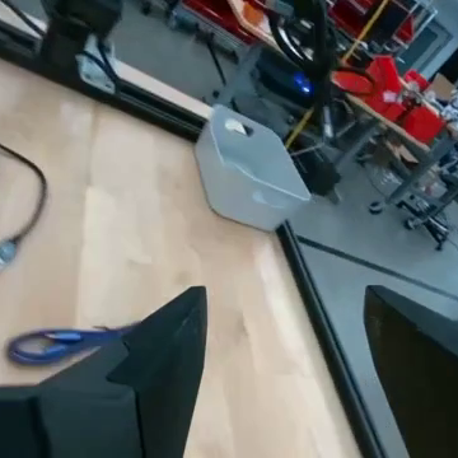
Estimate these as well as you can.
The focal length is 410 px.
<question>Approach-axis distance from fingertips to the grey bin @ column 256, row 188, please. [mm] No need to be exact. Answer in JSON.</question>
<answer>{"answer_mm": 439}</answer>
